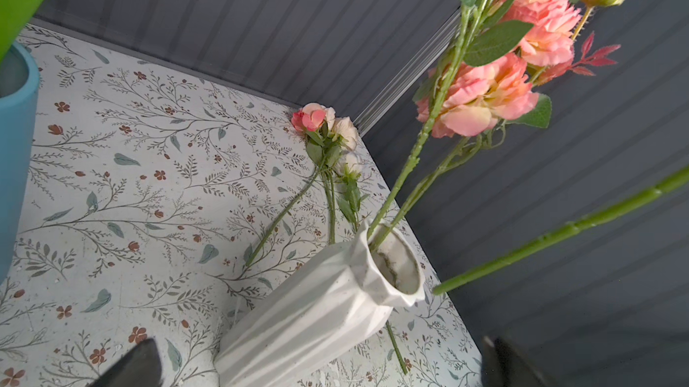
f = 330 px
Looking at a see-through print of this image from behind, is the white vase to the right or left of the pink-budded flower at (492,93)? Right.
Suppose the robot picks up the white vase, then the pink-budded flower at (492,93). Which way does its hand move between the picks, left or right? Right.
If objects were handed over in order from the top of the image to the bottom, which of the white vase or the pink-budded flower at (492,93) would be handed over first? The pink-budded flower.
